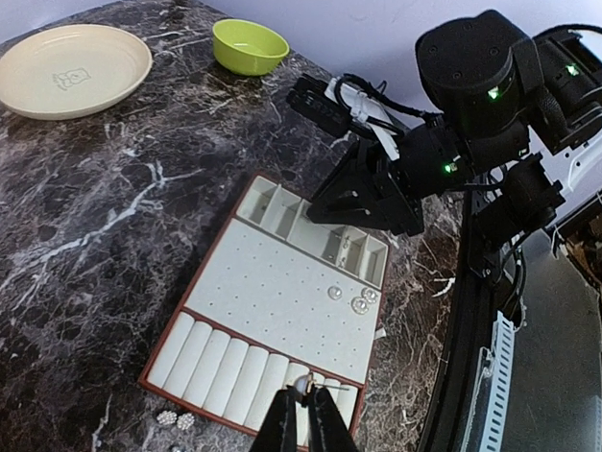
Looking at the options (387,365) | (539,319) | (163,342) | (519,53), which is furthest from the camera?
(539,319)

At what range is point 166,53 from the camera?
39.7 centimetres

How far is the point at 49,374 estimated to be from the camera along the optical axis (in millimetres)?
162

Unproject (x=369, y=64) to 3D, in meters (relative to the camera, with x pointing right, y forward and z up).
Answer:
(0.133, 0.577, 0.311)

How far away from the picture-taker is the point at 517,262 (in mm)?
438

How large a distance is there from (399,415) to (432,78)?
0.269 m

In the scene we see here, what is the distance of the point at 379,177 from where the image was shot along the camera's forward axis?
0.229 meters

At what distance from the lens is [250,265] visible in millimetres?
252

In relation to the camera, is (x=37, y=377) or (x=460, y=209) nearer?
(x=37, y=377)

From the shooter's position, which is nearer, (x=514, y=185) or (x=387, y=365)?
(x=387, y=365)

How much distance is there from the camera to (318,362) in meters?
0.229

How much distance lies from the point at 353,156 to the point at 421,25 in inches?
15.68

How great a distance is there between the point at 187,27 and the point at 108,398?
53.5 cm

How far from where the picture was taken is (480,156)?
0.219 m

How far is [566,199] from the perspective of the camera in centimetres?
55.0

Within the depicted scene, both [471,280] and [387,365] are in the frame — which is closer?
[387,365]

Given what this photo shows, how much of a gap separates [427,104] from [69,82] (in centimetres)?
58.9

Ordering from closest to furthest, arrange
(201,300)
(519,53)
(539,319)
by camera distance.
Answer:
1. (519,53)
2. (201,300)
3. (539,319)

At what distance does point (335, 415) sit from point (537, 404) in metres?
0.443

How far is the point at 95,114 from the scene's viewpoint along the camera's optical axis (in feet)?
0.959

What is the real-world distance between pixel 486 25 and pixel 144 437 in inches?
13.25

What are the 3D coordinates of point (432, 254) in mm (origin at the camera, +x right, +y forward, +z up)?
(164, 387, -36)

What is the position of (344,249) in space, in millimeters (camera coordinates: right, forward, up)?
(42, 320, -22)
